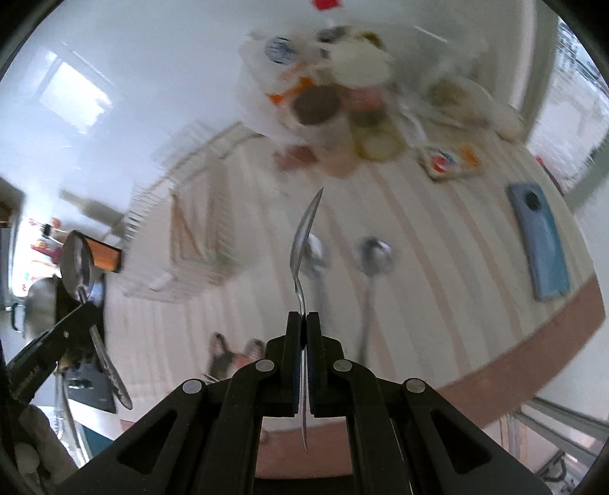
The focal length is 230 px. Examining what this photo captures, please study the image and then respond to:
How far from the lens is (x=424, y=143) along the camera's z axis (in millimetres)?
258

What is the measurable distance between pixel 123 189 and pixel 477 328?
64.5 centimetres

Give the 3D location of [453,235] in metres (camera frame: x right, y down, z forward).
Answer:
(0.171, -0.028, 0.231)

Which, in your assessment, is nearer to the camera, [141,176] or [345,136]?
[345,136]

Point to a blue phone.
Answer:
[540, 239]

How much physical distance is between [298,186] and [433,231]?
0.190 m

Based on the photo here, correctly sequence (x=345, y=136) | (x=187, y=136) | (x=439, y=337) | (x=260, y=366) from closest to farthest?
(x=260, y=366)
(x=439, y=337)
(x=345, y=136)
(x=187, y=136)

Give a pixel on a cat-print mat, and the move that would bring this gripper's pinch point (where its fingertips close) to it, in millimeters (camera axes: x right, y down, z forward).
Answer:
(232, 354), offset (-97, 89, 153)

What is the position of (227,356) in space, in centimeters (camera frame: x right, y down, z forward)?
(-10.3, 13.0, 28.4)

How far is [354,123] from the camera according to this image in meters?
0.299

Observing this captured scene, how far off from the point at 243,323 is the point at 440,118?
0.382 meters

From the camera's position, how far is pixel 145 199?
424 mm

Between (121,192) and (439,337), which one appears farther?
(121,192)

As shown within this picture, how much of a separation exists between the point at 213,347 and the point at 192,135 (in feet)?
1.171

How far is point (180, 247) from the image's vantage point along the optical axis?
14.77 inches

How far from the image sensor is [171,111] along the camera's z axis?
11.19 inches

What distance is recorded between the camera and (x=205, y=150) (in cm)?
38.1

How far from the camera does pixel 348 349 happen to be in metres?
0.238

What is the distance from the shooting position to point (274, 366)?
76 mm
